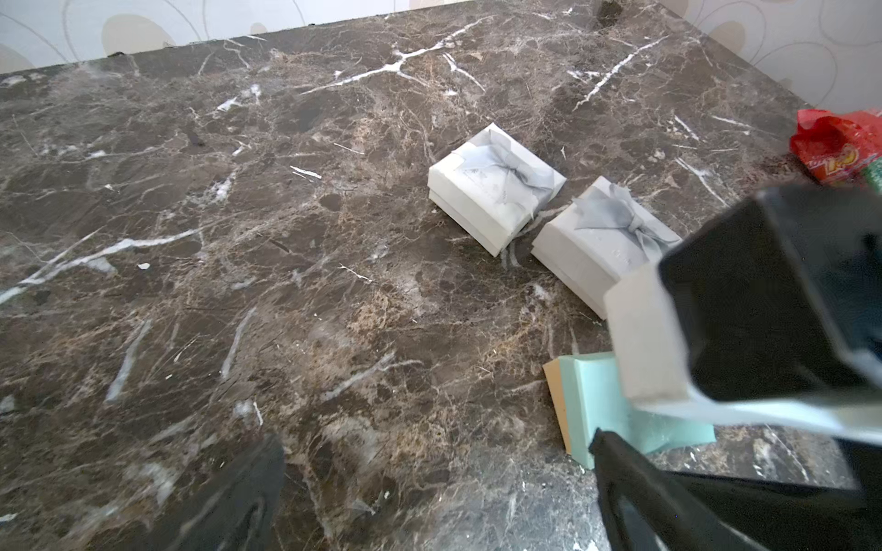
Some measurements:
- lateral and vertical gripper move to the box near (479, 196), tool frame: 2.8 centimetres right and 3.7 centimetres up.
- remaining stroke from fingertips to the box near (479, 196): 14.8 centimetres.
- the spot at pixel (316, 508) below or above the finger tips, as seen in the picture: Below.
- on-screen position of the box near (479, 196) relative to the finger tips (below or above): Above.
